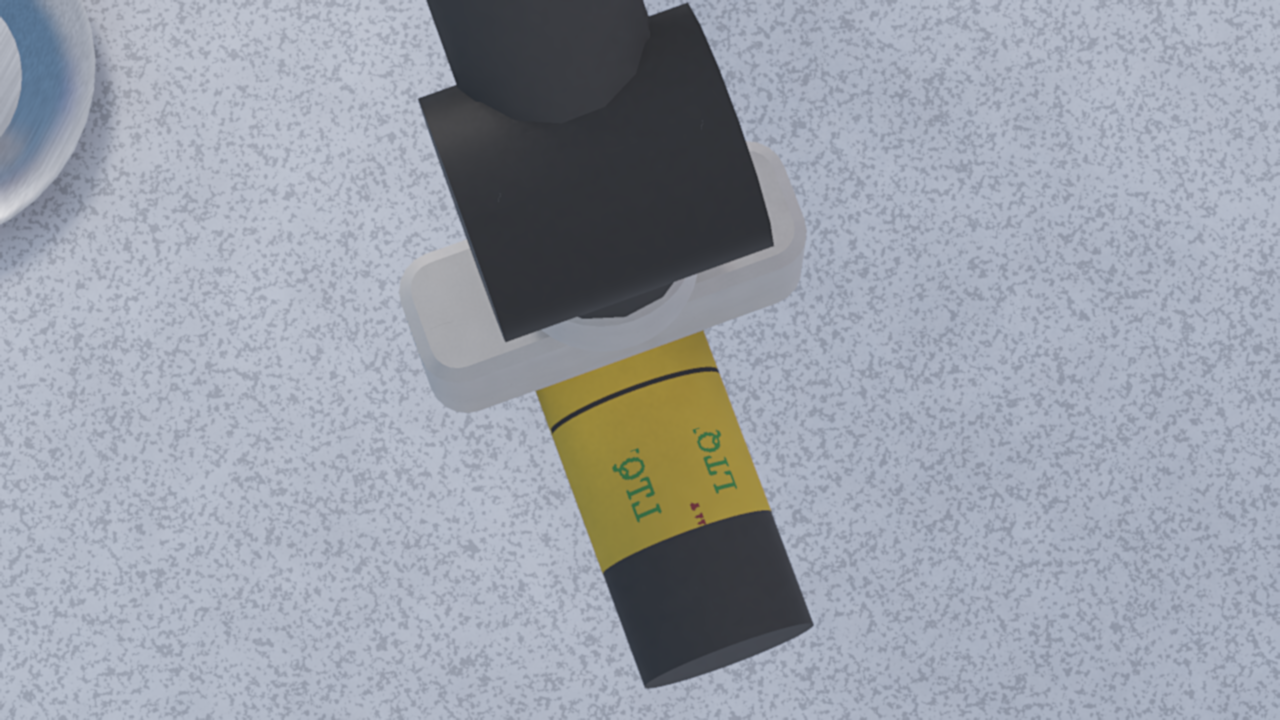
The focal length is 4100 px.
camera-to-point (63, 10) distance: 1.73 meters.
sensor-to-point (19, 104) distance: 1.74 meters.
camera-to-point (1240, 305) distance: 1.72 meters.
